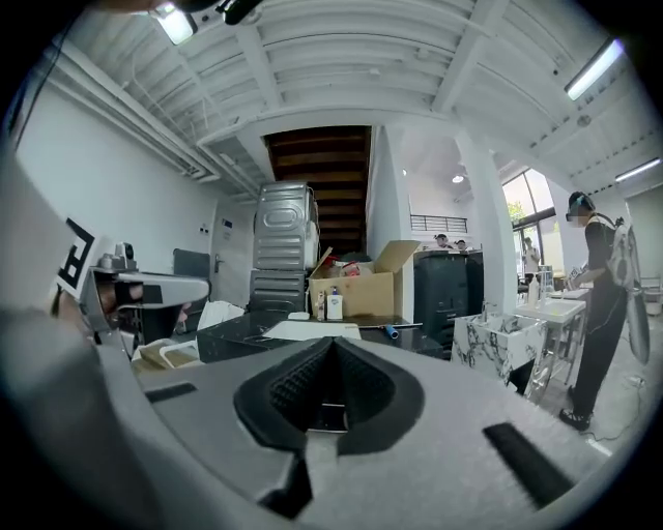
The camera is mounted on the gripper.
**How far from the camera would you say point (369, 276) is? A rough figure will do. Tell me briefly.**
Estimated at 3 feet.

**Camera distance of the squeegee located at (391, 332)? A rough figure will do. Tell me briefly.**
Roughly 2 feet.

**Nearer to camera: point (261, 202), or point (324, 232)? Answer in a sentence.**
Point (261, 202) is nearer.

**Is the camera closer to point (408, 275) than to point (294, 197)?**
yep

